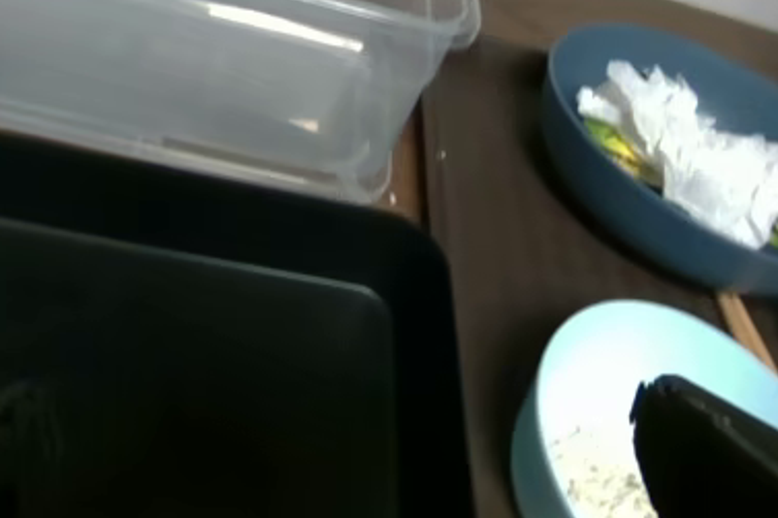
### How far apart are the jaw tips and the light blue bowl @ column 632, row 341? (in cm)
It measures 21.9cm.

### What's the left-right separation from the fingertips to the rice? (in cm)
It's 9.9cm right.

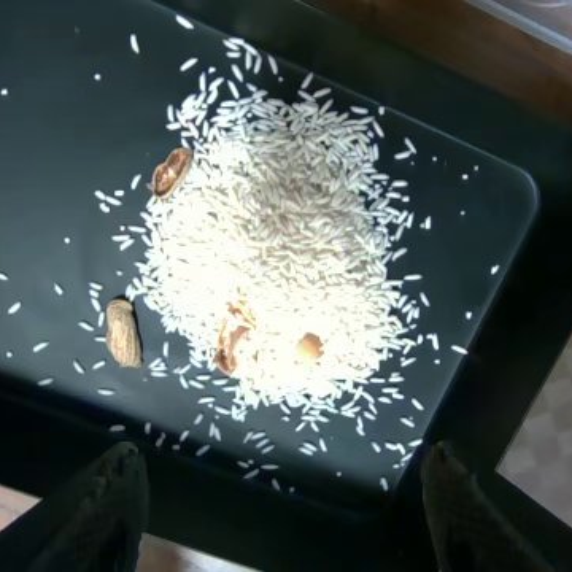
### How far apart are the jaw tips and the black tray @ column 544, row 197? (in cm)
It measures 16.5cm.

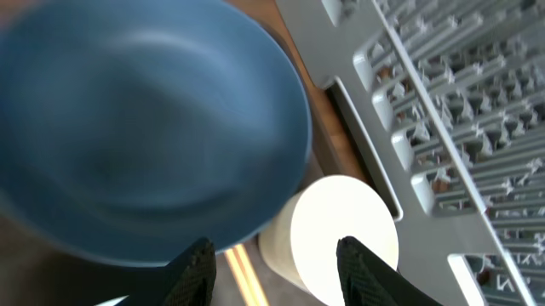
### How far apart are the jaw tips and the light blue bowl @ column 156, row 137? (in cm)
It measures 15.6cm.

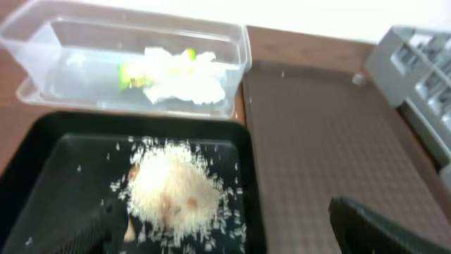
### How far apart are the jaw tips and the black tray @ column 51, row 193? (in cm)
It measures 26.5cm.

